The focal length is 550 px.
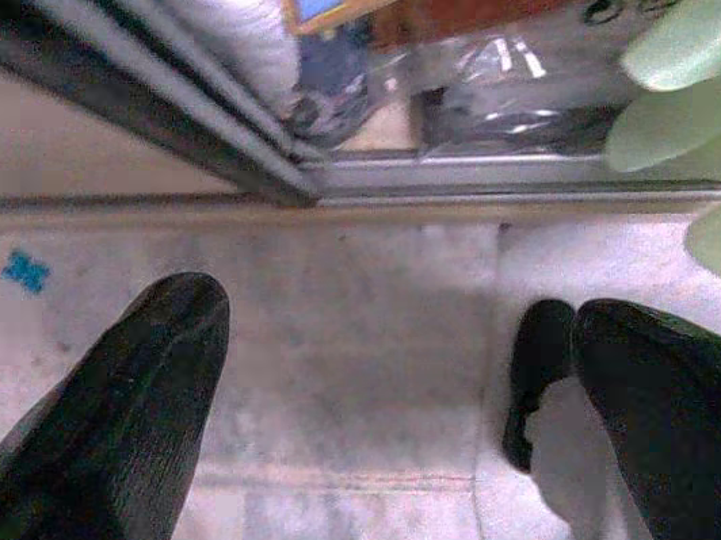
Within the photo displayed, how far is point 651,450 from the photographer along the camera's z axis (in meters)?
0.08

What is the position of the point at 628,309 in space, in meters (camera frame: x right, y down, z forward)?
(0.044, 0.007, 0.090)

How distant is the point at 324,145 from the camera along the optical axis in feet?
1.65

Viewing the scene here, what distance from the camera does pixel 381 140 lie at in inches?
19.80

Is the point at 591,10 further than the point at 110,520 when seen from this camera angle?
Yes

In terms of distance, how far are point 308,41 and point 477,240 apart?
327 millimetres

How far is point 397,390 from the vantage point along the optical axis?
25.58 inches

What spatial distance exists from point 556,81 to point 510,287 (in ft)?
0.92

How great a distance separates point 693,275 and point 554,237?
0.503ft

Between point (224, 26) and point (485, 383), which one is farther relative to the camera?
point (485, 383)

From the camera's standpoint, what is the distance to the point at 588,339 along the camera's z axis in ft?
0.32

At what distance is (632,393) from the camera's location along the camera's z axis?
0.269 ft

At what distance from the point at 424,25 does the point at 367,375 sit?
414 millimetres

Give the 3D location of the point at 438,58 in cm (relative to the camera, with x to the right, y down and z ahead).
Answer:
(5.5, -14.9, 38.9)

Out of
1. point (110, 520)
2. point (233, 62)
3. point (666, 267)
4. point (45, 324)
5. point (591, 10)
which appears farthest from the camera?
point (45, 324)

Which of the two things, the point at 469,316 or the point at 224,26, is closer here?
the point at 224,26

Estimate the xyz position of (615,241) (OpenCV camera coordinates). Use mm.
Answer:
(280, -31, 598)

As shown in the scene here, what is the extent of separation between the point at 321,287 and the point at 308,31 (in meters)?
0.36

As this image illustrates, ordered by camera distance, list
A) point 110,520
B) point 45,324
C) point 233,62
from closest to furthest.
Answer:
1. point 110,520
2. point 233,62
3. point 45,324

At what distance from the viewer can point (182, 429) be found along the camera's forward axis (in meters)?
0.08

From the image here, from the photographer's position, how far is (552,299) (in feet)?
2.00

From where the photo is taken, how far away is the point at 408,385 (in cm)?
64.8

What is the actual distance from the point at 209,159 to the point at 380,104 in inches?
7.57
